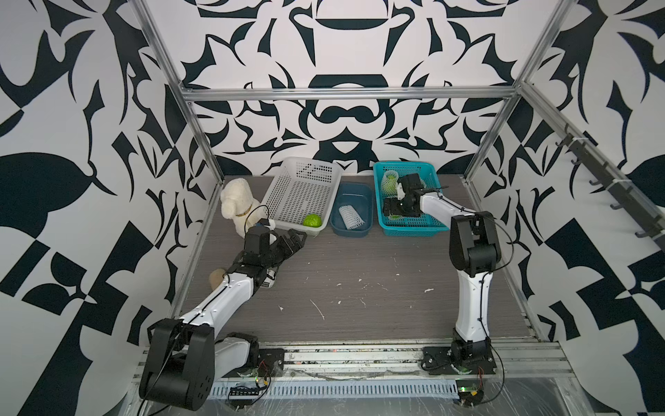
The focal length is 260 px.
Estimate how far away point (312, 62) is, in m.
0.876
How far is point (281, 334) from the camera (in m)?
0.813
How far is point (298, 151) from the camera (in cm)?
115.4
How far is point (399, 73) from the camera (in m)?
0.913
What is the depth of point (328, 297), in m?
0.883
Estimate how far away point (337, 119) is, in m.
1.046
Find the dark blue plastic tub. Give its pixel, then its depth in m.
(360, 196), 1.153 m
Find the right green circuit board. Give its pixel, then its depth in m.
(469, 393), 0.715 m
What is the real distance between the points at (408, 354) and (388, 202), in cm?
49.9
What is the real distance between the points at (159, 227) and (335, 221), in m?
0.613
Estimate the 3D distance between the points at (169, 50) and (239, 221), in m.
0.598
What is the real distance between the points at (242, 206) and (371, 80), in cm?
63.1
